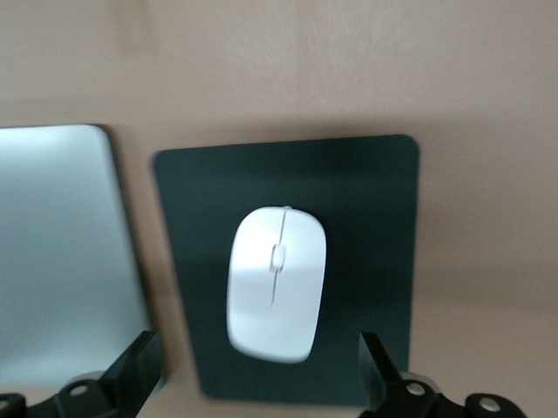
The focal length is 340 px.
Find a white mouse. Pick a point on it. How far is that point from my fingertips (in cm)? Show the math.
Where the fingertips would meet: at (260, 340), depth ≈ 16.4 cm
White mouse: at (278, 283), depth ≈ 22.0 cm
Ahead = object depth − fingertip depth = 22.0 − 16.4 = 5.6 cm
Right of the fingertips ≈ 0.8 cm
Down from the fingertips ≈ -1.6 cm
Distance = √(ahead² + right² + down²) = √(5.6² + 0.8² + (-1.6)²) = 5.9 cm
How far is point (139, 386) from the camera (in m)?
0.129
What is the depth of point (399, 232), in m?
0.209
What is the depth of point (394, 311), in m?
0.228
